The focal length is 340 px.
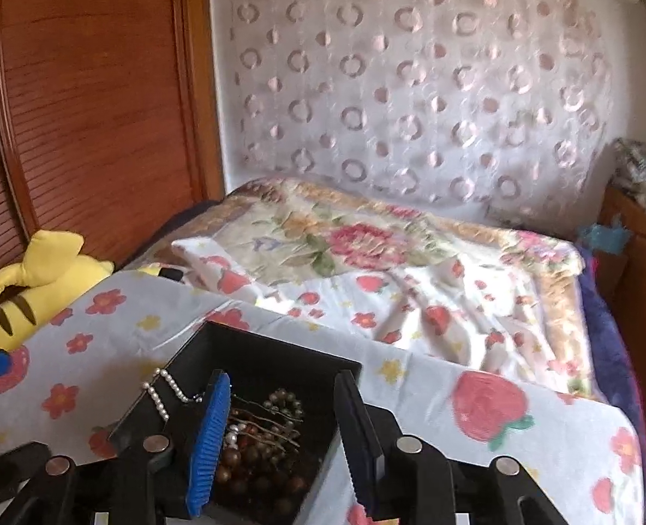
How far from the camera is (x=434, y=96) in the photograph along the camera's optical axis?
5.353ft

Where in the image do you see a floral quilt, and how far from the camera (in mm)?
[339, 245], 1028 mm

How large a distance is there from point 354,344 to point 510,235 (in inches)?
42.28

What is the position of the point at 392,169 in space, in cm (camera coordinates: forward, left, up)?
(193.3, -42.1, 55.7)

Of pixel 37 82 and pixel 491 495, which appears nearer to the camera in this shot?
pixel 491 495

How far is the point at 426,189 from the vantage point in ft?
6.310

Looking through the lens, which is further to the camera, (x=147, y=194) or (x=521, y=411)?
(x=147, y=194)

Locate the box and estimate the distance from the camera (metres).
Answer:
(278, 359), 0.239 metres

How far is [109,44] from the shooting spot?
0.690m

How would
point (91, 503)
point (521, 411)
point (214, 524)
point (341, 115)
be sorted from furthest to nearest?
1. point (341, 115)
2. point (521, 411)
3. point (214, 524)
4. point (91, 503)

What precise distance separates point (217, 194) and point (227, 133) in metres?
0.437

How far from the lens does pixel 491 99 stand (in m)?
1.519

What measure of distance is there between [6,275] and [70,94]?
0.524 m

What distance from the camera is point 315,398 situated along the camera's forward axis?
0.238 metres

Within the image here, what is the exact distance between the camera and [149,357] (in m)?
0.288

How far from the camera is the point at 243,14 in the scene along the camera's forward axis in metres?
1.656

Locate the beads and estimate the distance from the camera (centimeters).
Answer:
[263,466], 18.9 centimeters

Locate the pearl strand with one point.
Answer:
(177, 390)

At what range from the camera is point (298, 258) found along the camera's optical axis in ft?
3.167

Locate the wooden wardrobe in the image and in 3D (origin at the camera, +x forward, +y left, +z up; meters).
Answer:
[39,93], at (0.533, 0.678, 0.458)

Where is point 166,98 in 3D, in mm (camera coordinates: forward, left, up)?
(989, 525, 594)

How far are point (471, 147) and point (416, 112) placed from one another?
0.361m
